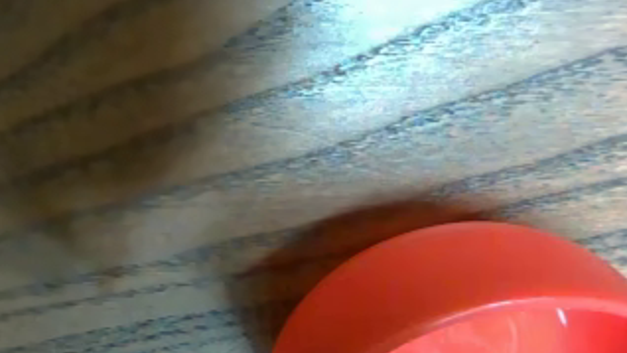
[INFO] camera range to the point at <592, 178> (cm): 11.3
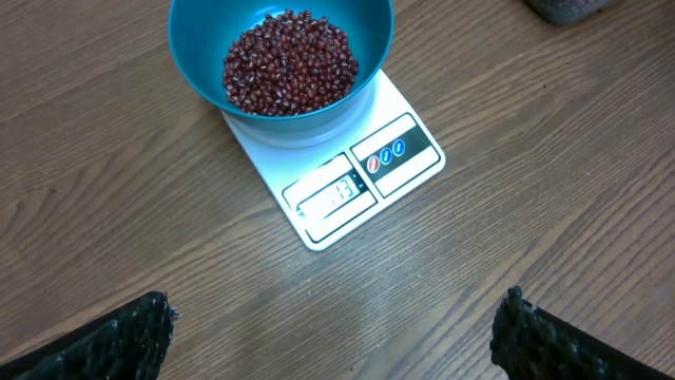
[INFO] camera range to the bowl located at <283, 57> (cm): 30.2
